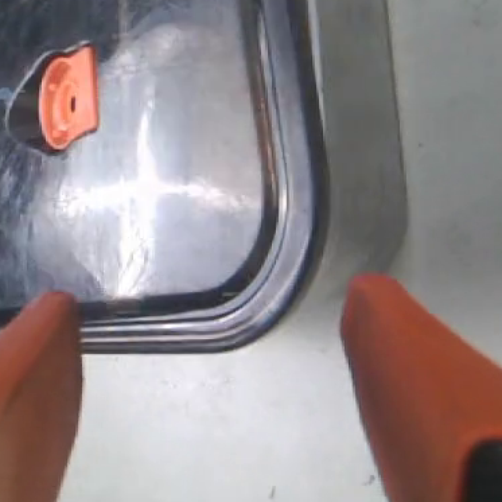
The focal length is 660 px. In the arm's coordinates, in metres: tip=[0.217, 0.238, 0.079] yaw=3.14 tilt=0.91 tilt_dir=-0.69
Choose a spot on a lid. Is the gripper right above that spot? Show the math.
Lid: at (104, 89)
Going straight down, the gripper lands at: (459, 321)
Gap right in the picture: about -0.075 m
Gap up in the picture: about 0.067 m
Picture right, in the arm's axes = (cos(yaw), sin(yaw)) = (cos(3.14), sin(3.14)) = (-1.000, 0.002)
Picture up, in the arm's axes = (-sin(yaw), cos(yaw)) = (-0.002, -1.000)
Move = gap right * picture right + gap up * picture up = -0.075 * (-1.000, 0.002) + 0.067 * (-0.002, -1.000) = (0.075, -0.067) m
New position = tip + move = (0.217, 0.238) + (0.075, -0.067) = (0.292, 0.171) m
Distance to move = sqrt(0.075^2 + (-0.067)^2) = 0.101 m
Lined up (within 0.02 m)? 0.101 >= 0.02, so no
